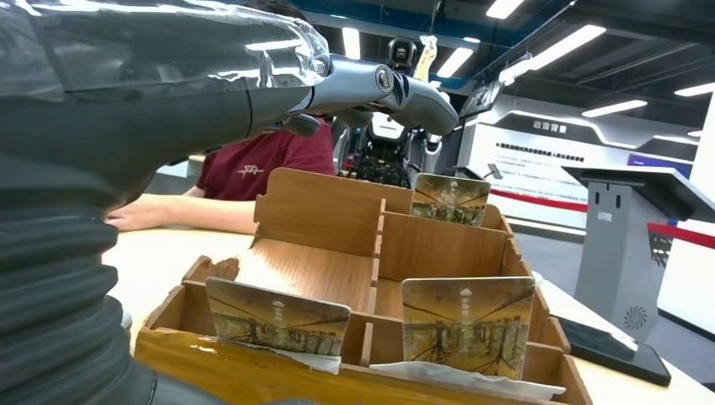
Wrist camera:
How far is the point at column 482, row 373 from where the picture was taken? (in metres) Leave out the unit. 0.166
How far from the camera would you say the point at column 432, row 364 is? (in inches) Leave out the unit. 6.4
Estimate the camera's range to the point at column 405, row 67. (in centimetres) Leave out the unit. 202.0
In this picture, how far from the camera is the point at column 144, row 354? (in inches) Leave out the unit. 5.9
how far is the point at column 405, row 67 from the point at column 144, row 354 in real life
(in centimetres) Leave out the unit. 207.5
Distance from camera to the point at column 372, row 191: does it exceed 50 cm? no
